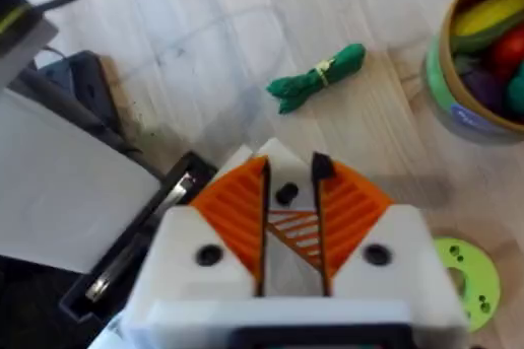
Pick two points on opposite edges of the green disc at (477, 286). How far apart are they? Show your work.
Actual size ≈ 7.8 cm
Edges: (457, 238), (491, 319)
Size in the image = √((491 - 457)² + (319 - 238)²) = 88 px
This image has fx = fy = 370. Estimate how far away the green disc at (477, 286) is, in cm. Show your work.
Distance = focal length × actual size / size in the image = 370 × 7.8 / 88 = 32.8 cm
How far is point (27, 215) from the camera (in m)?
0.15
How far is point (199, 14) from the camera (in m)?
0.42
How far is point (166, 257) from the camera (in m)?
0.14
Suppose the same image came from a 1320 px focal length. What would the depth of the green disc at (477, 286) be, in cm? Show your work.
Distance = focal length × actual size / size in the image = 1320 × 7.8 / 88 = 117.0 cm
